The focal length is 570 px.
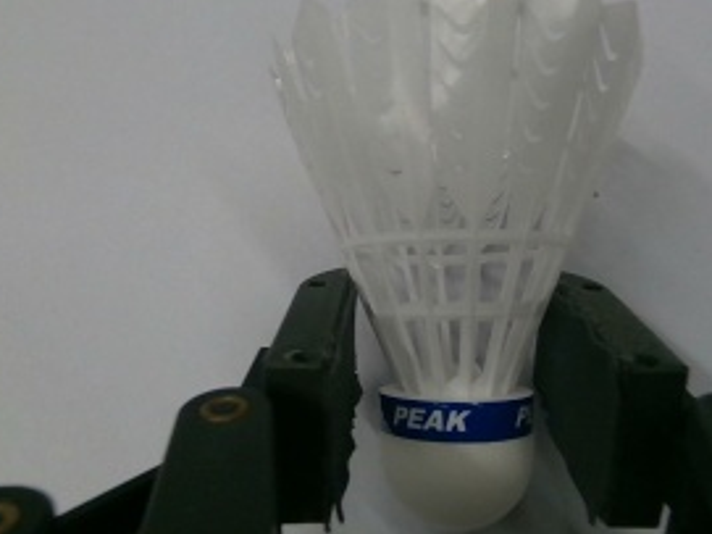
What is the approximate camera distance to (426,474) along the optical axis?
7.7cm

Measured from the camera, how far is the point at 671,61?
4.72 inches

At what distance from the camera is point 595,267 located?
0.109m

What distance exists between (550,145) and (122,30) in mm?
126

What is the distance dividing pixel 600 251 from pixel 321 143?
0.211 feet

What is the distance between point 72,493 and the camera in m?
0.112

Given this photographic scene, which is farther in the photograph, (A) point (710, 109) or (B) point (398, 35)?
(A) point (710, 109)

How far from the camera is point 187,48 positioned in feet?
0.474

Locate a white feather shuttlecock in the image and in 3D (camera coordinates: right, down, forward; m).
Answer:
[466, 153], at (0.013, -0.014, 0.068)

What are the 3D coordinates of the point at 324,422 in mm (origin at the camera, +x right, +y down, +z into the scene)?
(-4, 18, 67)

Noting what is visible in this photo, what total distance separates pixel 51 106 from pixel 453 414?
12.8 centimetres

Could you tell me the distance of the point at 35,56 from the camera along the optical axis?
0.152 meters

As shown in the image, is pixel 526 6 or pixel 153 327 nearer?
pixel 526 6

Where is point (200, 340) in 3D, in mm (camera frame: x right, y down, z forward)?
(-32, 15, 119)

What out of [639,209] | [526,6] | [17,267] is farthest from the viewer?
[17,267]

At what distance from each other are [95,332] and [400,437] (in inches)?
3.03

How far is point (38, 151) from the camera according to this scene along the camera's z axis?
14.2 cm

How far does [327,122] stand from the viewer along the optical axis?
7.3cm
